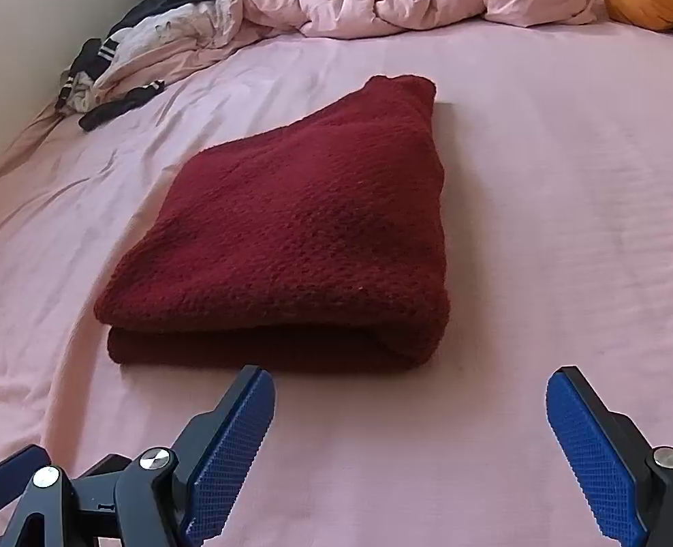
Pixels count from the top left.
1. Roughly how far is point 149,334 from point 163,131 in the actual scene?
17.8 inches.
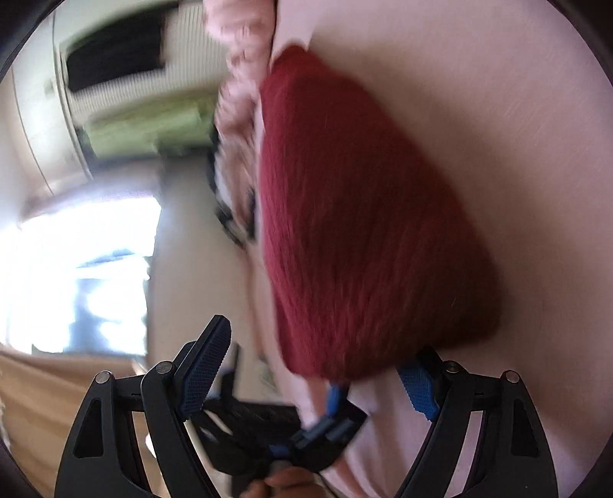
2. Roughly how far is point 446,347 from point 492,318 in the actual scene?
1.3 inches.
